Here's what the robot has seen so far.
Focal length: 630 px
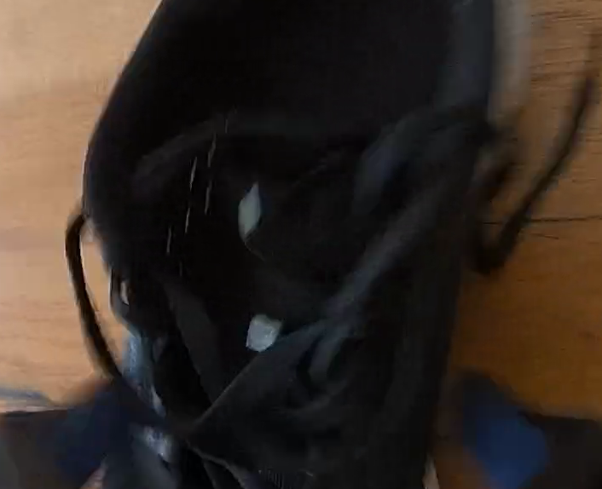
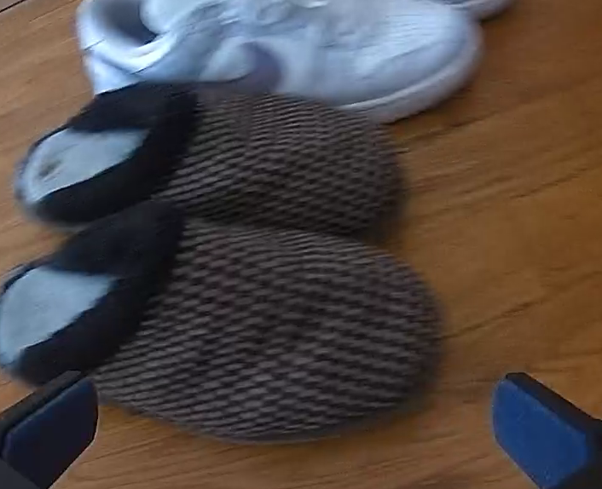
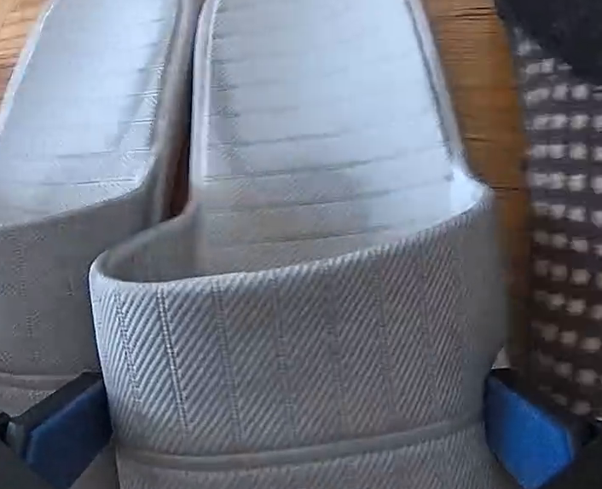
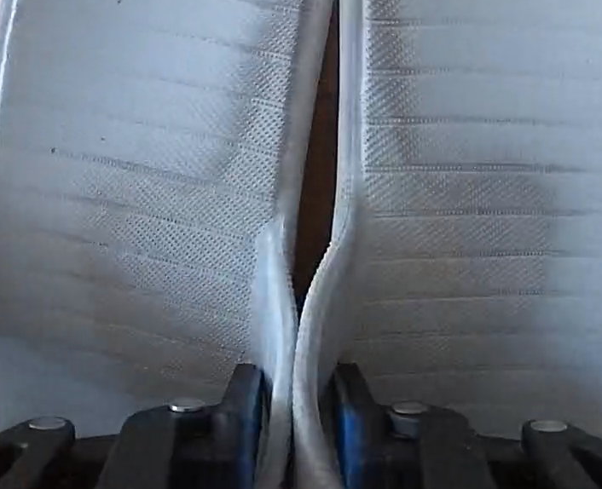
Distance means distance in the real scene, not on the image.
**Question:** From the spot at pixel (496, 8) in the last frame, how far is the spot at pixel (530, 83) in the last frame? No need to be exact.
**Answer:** roughly 2 centimeters

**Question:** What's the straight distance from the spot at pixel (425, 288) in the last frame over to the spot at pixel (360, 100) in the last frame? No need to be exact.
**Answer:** roughly 5 centimeters

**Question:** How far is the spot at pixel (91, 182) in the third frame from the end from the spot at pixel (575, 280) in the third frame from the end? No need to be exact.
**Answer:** roughly 25 centimeters

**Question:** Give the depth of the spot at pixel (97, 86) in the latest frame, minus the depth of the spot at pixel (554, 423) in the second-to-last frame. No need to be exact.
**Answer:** 6 centimeters

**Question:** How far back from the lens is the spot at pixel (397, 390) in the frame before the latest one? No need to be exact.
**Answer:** roughly 11 centimeters

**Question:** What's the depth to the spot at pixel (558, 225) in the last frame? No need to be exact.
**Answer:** roughly 15 centimeters

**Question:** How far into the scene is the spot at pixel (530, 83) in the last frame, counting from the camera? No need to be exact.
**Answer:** roughly 15 centimeters

